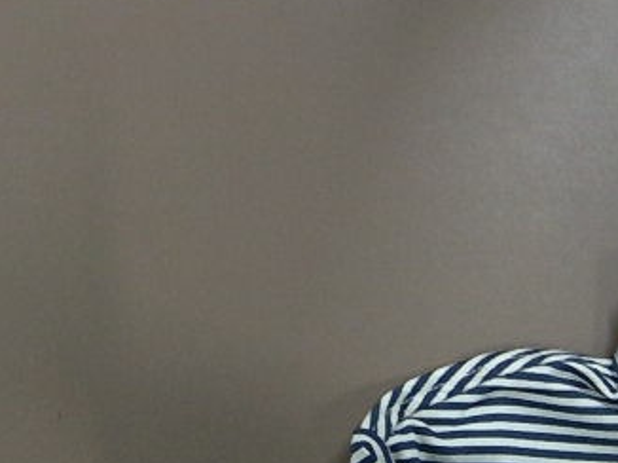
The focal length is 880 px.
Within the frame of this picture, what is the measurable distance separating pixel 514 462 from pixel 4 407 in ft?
0.63

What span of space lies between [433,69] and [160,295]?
0.15 m

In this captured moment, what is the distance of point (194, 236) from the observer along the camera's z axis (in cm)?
35.7

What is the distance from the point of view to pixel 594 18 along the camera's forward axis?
393 millimetres

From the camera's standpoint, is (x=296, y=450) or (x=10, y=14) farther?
(x=10, y=14)

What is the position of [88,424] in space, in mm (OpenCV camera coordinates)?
(-84, 73, 332)

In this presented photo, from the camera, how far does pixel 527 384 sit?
336 millimetres

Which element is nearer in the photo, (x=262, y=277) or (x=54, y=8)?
(x=262, y=277)

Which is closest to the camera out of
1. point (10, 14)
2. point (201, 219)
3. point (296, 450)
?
point (296, 450)

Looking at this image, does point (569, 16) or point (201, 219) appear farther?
point (569, 16)

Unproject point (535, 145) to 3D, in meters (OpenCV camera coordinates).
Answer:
(0.095, -0.036, 0.373)

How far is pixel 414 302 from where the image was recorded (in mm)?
351

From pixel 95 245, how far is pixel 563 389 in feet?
0.63

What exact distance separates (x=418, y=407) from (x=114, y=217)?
14.3cm

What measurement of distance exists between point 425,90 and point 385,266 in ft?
0.27

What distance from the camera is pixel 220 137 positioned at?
37.1 cm

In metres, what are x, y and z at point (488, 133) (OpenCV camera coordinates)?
(0.075, -0.041, 0.374)

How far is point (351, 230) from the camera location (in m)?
0.36

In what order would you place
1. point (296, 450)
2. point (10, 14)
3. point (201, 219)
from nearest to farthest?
point (296, 450) → point (201, 219) → point (10, 14)

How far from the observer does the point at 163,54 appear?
1.255 ft

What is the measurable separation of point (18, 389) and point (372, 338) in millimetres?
139

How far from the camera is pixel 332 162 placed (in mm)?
369

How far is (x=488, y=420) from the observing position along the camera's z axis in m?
0.33
